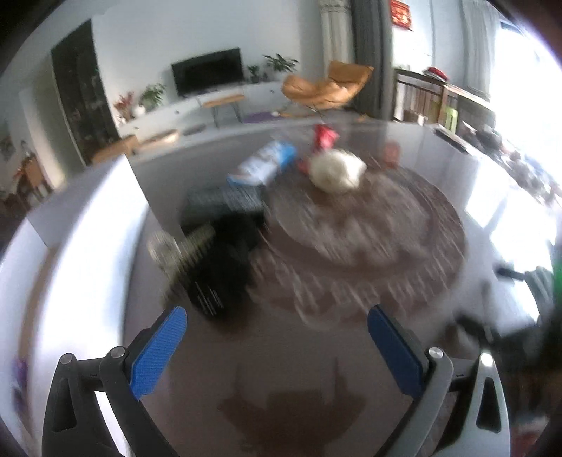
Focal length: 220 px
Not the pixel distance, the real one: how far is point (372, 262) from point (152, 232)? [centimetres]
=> about 28.7 centimeters
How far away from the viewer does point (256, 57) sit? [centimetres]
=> about 193.7 centimeters
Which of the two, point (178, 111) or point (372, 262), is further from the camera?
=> point (178, 111)
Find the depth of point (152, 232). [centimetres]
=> about 27.6 centimeters
